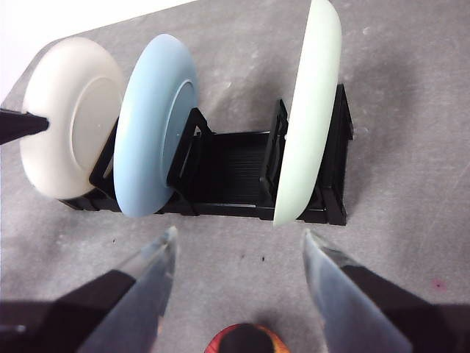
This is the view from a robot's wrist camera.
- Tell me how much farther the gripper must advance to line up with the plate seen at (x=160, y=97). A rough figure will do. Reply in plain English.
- Looking down the gripper's axis, the fingertips are behind the plate seen at (x=160, y=97) by 0.18m.
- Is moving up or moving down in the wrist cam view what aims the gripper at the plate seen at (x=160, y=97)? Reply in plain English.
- In this camera frame, the fingers aim at the plate seen at (x=160, y=97) once they move up.
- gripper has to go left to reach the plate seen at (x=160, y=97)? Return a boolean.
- True
